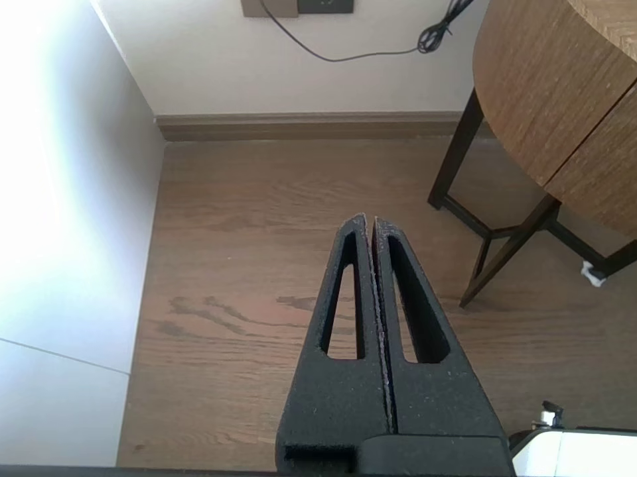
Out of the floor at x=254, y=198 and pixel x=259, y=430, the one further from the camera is the floor at x=254, y=198.
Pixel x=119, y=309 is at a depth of seven hundred seventy-four millimetres.
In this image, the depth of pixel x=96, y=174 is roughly seven hundred three millimetres.
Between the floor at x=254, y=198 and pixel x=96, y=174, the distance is three hundred twenty-five millimetres.
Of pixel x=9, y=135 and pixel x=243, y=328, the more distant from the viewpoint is pixel x=243, y=328.
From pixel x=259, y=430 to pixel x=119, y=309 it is three hundred twenty-eight millimetres.
